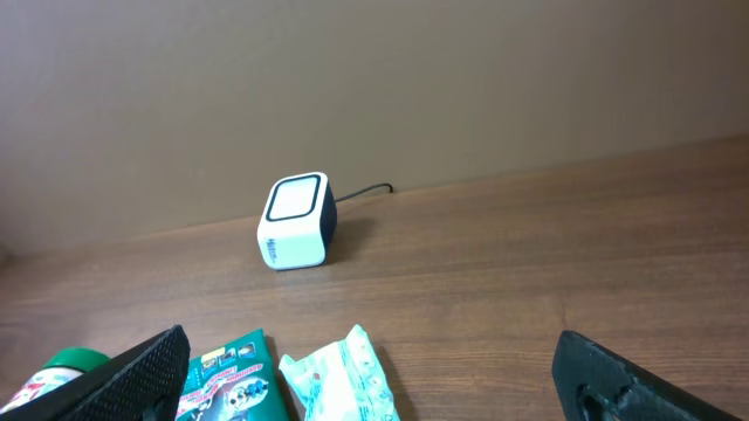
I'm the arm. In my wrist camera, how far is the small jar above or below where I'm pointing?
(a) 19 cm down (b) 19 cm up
a
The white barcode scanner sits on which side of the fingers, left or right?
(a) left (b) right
a
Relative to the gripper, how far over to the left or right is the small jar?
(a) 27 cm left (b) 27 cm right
a
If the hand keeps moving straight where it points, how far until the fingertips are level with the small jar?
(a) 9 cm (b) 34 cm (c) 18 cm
c
